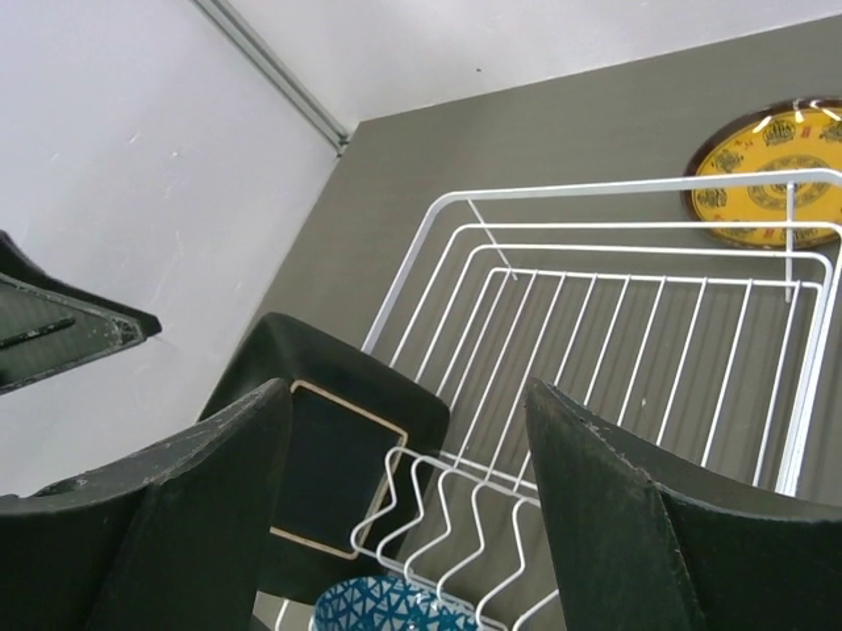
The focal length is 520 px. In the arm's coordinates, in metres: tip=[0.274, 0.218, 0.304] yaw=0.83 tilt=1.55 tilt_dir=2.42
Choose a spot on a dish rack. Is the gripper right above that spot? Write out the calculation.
Dish rack: pixel (686, 335)
Spot straight below the gripper: (650, 574)
Gap right in the picture ≈ 0.072 m
Gap up in the picture ≈ 0.163 m
Picture right, in the arm's axes = (cos(yaw), sin(yaw)) = (cos(0.83), sin(0.83)) = (0.675, 0.738)
Picture up, in the arm's axes = (-sin(yaw), cos(yaw)) = (-0.738, 0.675)
Move = gap right * picture right + gap up * picture up = 0.072 * (0.675, 0.738) + 0.163 * (-0.738, 0.675) = (-0.072, 0.163) m
Target = tip + move = (0.274, 0.218) + (-0.072, 0.163) = (0.202, 0.381) m
Length of the move = sqrt((-0.072)^2 + 0.163^2) = 0.178 m
Lined up (within 0.02 m)? 0.178 >= 0.02, so no
